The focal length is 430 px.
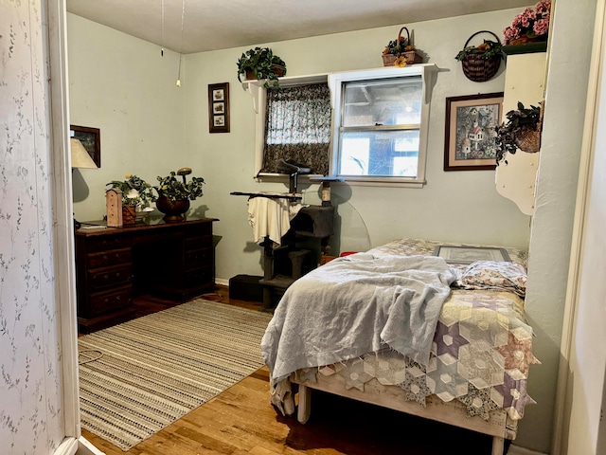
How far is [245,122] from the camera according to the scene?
4281 mm

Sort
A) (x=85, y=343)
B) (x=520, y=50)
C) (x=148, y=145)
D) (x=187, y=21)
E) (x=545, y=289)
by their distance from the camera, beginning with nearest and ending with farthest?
(x=545, y=289), (x=520, y=50), (x=85, y=343), (x=187, y=21), (x=148, y=145)

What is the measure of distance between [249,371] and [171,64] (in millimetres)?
3321

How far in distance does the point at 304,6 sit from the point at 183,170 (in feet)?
6.06

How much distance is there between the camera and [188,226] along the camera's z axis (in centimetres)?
397

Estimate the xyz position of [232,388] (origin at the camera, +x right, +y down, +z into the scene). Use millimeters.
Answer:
(-398, 905, 2398)

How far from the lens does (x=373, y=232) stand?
373 centimetres

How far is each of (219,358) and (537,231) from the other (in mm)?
2010

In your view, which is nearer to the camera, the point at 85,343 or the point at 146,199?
the point at 85,343

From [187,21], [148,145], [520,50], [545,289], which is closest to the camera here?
[545,289]

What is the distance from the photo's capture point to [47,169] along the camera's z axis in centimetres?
131

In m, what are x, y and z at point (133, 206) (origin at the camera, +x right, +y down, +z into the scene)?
(-1.41, -0.18, 3.54)

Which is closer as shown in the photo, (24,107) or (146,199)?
(24,107)

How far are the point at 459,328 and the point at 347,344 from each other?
47 centimetres

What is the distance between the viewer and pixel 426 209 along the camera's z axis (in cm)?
350

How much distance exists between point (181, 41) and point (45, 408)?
3.67 m

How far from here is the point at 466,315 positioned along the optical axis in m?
1.66

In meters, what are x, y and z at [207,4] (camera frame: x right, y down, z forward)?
(-0.71, -1.67, 3.19)

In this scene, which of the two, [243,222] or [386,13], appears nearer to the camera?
[386,13]

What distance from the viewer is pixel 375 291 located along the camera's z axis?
5.99 ft

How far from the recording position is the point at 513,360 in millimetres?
1584

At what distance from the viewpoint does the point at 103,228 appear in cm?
322

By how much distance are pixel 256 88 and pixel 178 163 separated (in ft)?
4.03
